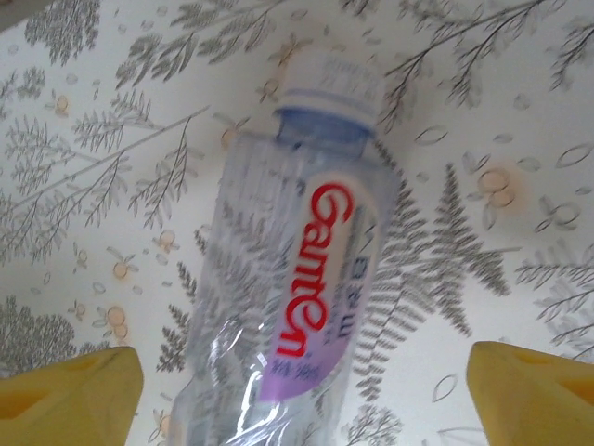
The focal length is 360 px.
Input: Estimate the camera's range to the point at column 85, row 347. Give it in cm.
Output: About 19.2 cm.
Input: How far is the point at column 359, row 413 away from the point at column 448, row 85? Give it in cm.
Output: About 12.9 cm.
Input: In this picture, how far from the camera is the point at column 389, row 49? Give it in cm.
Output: About 13.6 cm.
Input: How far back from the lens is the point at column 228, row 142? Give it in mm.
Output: About 160 mm.
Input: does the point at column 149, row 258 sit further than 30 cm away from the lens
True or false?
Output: False.
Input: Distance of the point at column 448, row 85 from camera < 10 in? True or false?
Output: True.
